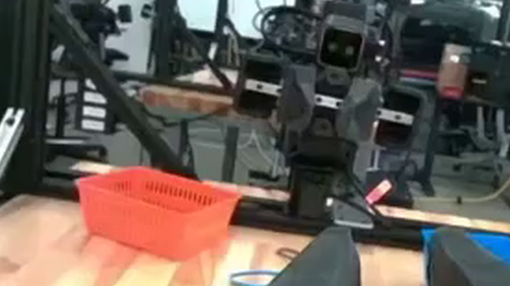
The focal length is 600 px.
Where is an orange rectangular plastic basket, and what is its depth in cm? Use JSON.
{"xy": [154, 211], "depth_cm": 61.9}
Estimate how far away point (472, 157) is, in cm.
454.4
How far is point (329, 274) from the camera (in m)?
0.084
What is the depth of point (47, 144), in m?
0.788
